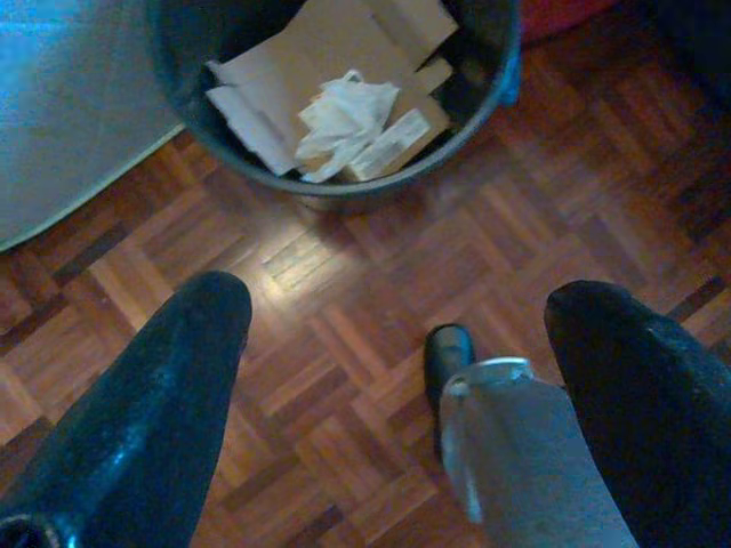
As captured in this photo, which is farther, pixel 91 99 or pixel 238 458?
pixel 238 458

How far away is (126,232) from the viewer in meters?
0.64

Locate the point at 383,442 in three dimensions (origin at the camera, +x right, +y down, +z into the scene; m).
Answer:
(0.026, 0.228, 0.624)

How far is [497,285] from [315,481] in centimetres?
36.0

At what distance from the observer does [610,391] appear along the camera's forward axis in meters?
0.08

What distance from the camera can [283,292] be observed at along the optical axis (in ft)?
2.09

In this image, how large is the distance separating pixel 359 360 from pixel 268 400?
13.3 cm

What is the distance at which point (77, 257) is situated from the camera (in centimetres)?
63.6

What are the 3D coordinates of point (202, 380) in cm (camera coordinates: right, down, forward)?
(-2.5, 1.6, 7.1)

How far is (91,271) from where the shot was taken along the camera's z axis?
0.64 meters

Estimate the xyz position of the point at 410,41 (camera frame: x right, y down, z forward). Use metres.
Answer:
(0.047, -0.234, 0.462)

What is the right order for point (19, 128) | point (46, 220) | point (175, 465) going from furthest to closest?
point (46, 220), point (19, 128), point (175, 465)

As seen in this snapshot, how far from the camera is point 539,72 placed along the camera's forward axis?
2.083ft

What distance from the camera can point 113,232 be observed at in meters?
0.64

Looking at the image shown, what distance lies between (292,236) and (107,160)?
23.8cm

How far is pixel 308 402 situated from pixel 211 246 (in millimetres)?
252

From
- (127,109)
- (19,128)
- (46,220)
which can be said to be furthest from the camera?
(46,220)

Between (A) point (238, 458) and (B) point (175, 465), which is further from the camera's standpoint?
(A) point (238, 458)

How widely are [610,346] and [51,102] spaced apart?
0.50 metres

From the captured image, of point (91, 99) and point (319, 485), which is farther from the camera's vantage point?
point (319, 485)

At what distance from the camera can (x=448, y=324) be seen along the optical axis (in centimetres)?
62.4

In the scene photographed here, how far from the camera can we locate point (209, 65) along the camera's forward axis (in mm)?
450

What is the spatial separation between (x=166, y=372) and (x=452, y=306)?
588mm
